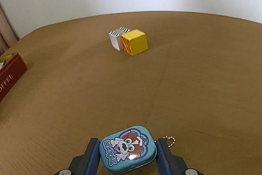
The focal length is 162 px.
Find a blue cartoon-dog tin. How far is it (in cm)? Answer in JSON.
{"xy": [127, 150], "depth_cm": 10.1}
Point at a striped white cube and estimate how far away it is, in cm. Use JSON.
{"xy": [116, 38], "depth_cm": 26.6}
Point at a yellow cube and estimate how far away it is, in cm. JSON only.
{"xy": [135, 43], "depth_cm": 24.7}
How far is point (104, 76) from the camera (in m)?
0.236
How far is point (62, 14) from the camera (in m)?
0.572
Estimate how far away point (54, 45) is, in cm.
39.7
